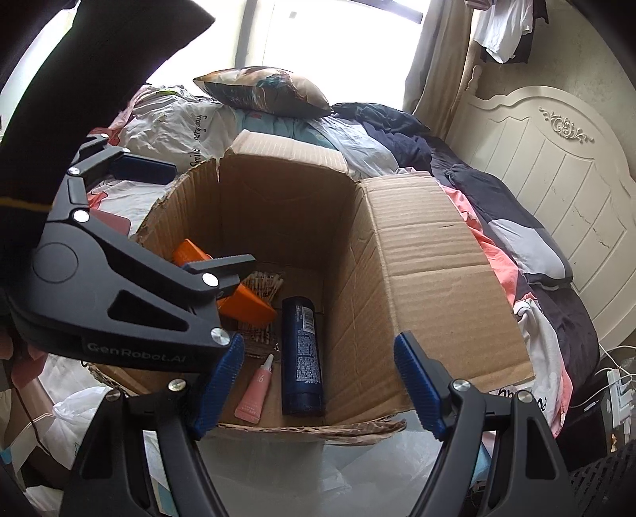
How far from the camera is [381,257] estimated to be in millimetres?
169

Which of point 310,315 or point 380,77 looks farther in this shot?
point 380,77

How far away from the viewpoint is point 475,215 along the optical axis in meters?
0.547

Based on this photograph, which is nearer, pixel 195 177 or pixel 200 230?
pixel 195 177

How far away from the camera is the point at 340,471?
0.173 metres

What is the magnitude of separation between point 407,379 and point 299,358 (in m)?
0.152

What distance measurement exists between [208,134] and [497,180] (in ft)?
3.479

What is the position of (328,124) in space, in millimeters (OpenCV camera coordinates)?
(28, -430, 617)

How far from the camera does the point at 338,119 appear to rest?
0.658 metres

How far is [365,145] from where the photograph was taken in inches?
23.08

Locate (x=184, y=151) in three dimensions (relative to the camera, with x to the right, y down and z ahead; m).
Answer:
(-0.318, -0.288, 0.466)

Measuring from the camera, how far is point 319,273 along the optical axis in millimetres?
353

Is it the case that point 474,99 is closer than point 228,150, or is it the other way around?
point 228,150

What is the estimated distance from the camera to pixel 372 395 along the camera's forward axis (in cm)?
13.3

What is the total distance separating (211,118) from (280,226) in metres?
0.482

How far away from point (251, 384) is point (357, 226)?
0.191 m

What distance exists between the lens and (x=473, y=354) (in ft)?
0.350
